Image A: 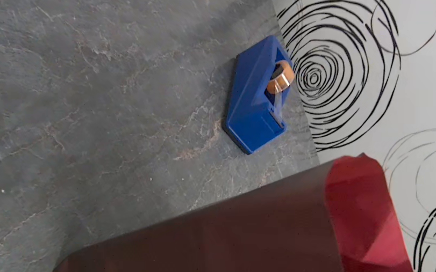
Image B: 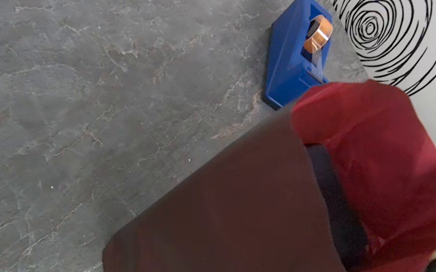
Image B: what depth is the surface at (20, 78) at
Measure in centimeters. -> The depth at the surface at (20, 78) is 30.1 centimetres.
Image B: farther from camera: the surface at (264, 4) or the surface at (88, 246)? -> Out of the surface at (264, 4) and the surface at (88, 246), the one further from the camera is the surface at (264, 4).
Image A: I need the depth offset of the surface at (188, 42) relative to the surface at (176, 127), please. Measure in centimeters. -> The depth offset of the surface at (188, 42) relative to the surface at (176, 127) is 8.1 centimetres.
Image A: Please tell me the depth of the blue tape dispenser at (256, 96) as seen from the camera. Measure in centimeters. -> The blue tape dispenser at (256, 96) lies at roughly 48.2 centimetres from the camera.
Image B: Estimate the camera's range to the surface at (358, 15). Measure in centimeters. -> The z-distance from the camera to the surface at (358, 15) is 78.8 centimetres.
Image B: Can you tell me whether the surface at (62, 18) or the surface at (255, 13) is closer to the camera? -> Between the surface at (62, 18) and the surface at (255, 13), the lens is nearest to the surface at (62, 18).
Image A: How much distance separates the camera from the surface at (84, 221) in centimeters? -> The camera's distance to the surface at (84, 221) comes out to 27.4 centimetres.
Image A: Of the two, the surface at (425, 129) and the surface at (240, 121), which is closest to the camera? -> When the surface at (425, 129) and the surface at (240, 121) are compared by distance to the camera, the closer is the surface at (240, 121).
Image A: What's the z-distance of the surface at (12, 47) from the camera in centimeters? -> The depth at the surface at (12, 47) is 28.1 centimetres.
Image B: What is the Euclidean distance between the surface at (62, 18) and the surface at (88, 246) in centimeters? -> Straight-line distance, the surface at (62, 18) to the surface at (88, 246): 20.8 centimetres.
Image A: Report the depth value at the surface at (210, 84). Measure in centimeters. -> In camera coordinates, the surface at (210, 84) has a depth of 49.7 centimetres.
